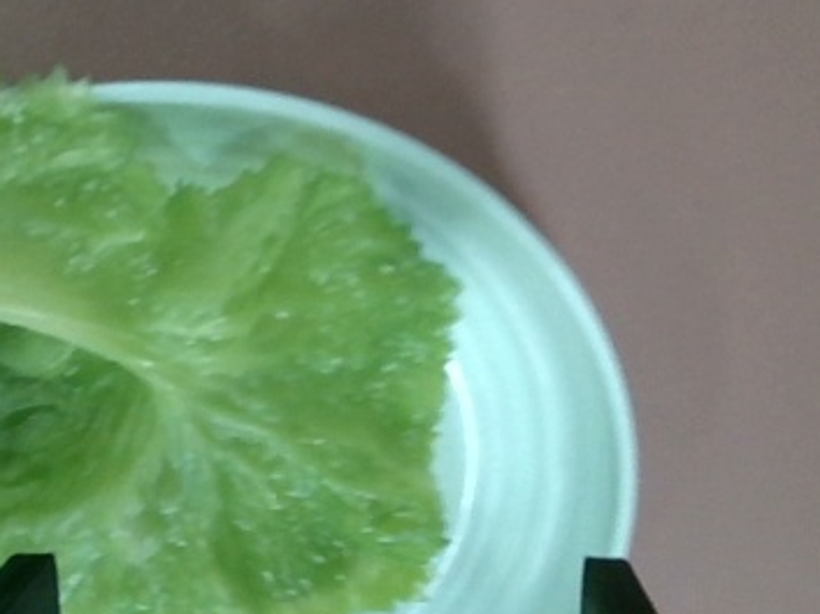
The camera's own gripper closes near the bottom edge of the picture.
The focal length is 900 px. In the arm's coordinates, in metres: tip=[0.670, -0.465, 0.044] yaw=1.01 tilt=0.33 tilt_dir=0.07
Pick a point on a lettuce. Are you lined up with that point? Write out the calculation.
Lettuce: pixel (191, 410)
Spot straight below the gripper: (297, 503)
Gap right in the image ≈ -0.020 m
Gap up in the image ≈ 0.028 m
Image right, in the arm's axes = (cos(yaw), sin(yaw)) = (cos(1.01), sin(1.01)) = (0.532, 0.847)
Image up, in the arm's axes = (-sin(yaw), cos(yaw)) = (-0.847, 0.532)
Move = gap right × image right + gap up × image up = -0.020 × (0.532, 0.847) + 0.028 × (-0.847, 0.532) = (-0.034, -0.002) m
New position = tip + move = (0.670, -0.465) + (-0.034, -0.002) = (0.636, -0.467) m
Distance to move = √((-0.034)² + (-0.002)²) = 0.034 m
Lined up (within 0.02 m)? 0.034 ≥ 0.02, so no
